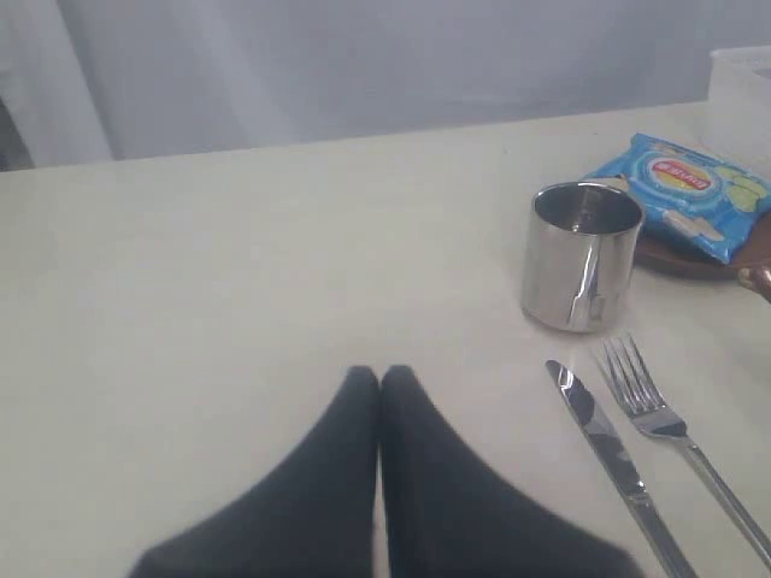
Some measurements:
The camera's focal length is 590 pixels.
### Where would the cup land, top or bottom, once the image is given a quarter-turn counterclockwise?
Top.

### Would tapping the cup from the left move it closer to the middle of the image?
No.

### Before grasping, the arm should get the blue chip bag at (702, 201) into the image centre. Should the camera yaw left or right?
Right.

